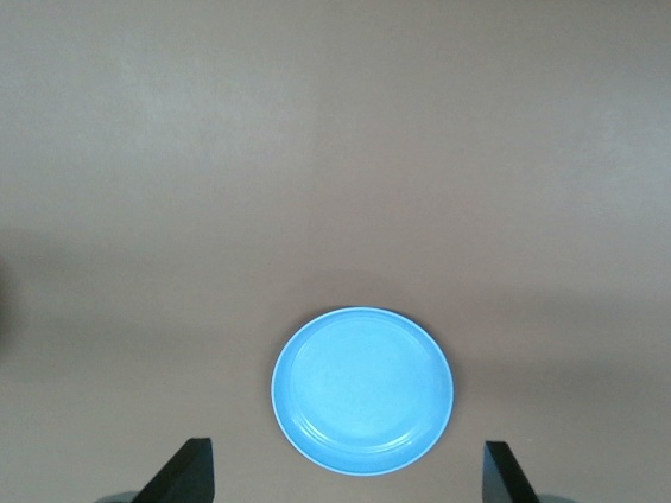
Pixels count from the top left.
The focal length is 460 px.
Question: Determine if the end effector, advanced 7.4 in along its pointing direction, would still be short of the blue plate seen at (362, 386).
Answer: yes

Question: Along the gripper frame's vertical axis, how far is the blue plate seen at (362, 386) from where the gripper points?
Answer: down 3.7 in

